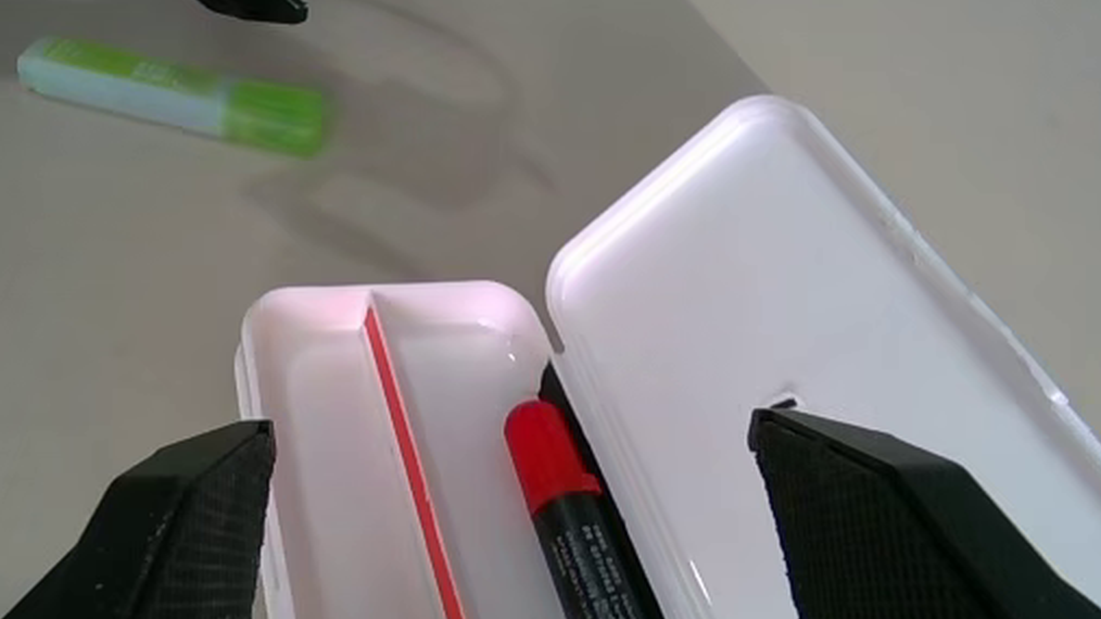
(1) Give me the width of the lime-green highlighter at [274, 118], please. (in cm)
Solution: 2.2 centimetres
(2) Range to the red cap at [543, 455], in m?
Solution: 0.232 metres
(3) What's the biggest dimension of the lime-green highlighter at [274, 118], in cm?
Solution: 11.3 centimetres
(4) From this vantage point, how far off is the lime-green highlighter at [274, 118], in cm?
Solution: 31.9 centimetres
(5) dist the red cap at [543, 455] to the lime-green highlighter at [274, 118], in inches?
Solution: 6.8 inches
